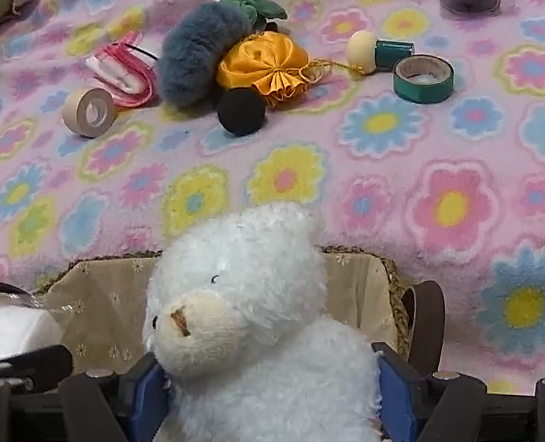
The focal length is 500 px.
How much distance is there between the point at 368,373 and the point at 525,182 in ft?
0.73

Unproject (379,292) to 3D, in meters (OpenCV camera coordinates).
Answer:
(0.059, 0.039, 0.271)

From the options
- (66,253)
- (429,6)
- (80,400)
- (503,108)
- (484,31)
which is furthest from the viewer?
(429,6)

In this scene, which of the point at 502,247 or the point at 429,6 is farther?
the point at 429,6

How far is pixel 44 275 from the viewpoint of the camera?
14.75 inches

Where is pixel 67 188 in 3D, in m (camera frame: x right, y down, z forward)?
(-0.177, -0.028, 0.408)

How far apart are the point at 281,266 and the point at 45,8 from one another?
69.7 cm

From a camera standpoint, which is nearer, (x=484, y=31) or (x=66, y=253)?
(x=66, y=253)

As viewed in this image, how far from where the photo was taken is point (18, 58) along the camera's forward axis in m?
0.59

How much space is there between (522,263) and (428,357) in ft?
0.37

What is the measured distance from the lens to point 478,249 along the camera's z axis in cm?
26.8

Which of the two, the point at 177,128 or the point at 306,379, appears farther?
the point at 177,128

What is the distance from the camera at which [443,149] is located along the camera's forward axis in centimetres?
31.6

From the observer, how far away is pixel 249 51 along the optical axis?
414 mm

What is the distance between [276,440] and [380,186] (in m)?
0.23

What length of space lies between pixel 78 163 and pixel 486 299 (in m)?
0.36

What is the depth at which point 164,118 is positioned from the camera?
1.496 ft

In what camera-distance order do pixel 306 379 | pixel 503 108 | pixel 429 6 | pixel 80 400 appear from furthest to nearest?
pixel 429 6, pixel 503 108, pixel 306 379, pixel 80 400

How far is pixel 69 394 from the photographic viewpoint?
84 millimetres

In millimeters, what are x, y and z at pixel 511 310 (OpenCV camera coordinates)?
(138, 51, 263)

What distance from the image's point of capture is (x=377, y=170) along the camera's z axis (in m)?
0.32

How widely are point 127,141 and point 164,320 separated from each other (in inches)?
14.31

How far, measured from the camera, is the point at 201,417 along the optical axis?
0.358 ft
